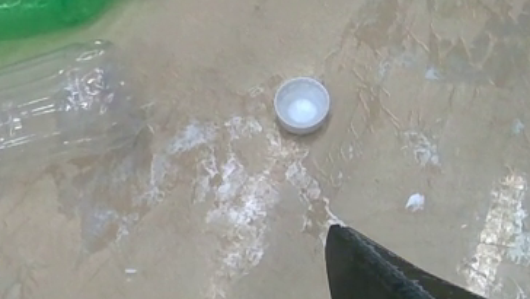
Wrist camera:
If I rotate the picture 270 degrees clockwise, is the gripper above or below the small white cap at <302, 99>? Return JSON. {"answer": "below"}
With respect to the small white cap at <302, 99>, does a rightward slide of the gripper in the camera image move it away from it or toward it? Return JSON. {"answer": "toward it"}
